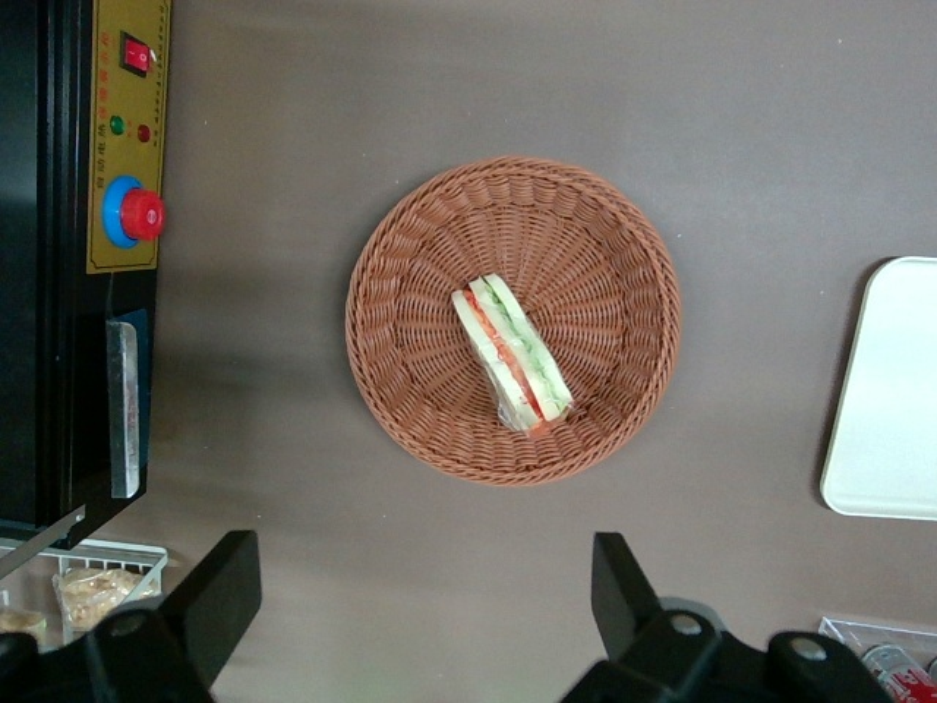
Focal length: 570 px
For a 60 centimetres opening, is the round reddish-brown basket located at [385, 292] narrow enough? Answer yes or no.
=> Yes
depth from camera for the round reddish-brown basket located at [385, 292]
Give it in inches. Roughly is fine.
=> Its depth is about 21 inches.
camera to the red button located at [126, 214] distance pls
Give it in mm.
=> Roughly 450 millimetres.
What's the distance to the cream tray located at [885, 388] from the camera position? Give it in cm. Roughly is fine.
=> It's roughly 56 centimetres from the lens.
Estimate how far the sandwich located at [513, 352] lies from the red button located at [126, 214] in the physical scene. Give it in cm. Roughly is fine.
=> ~33 centimetres
